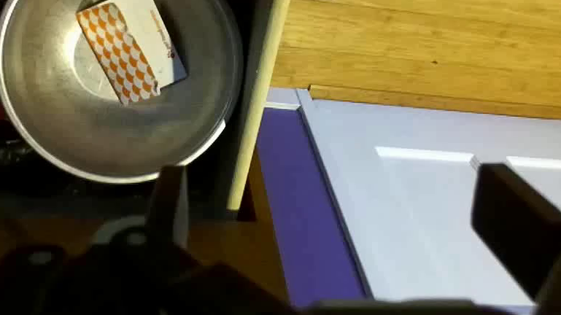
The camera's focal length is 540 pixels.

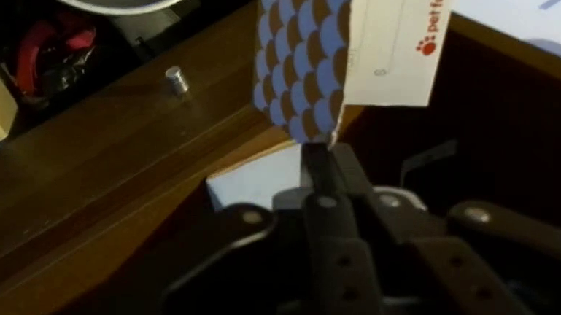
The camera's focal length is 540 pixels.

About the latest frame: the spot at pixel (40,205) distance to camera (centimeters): 33
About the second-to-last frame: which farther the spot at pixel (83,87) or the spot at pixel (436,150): spot at pixel (436,150)
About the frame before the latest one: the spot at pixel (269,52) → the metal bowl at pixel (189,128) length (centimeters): 11
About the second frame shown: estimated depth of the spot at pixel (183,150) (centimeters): 33
